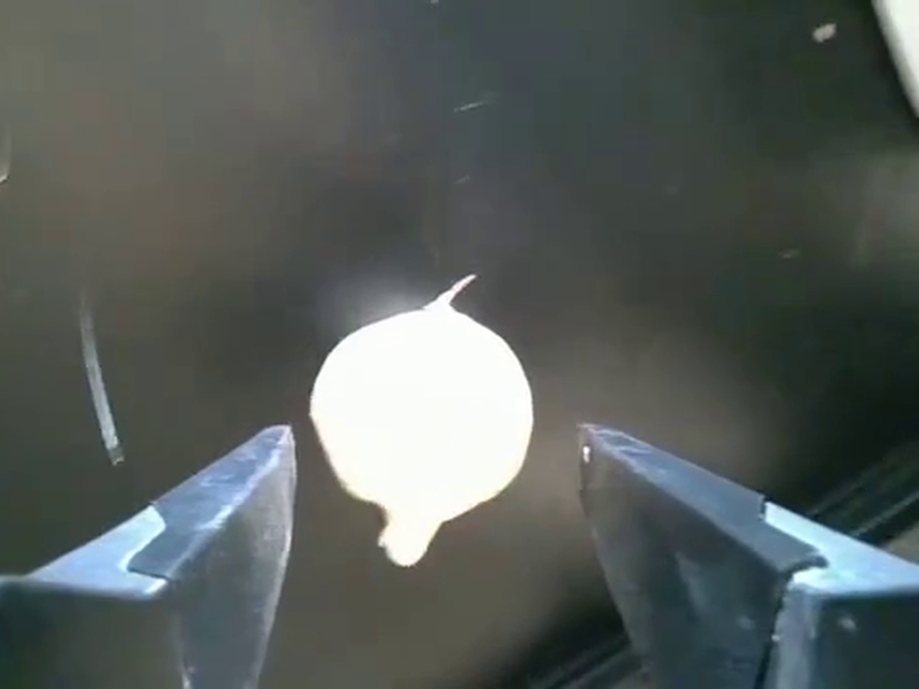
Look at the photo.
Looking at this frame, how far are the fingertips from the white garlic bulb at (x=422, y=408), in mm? 18 millimeters
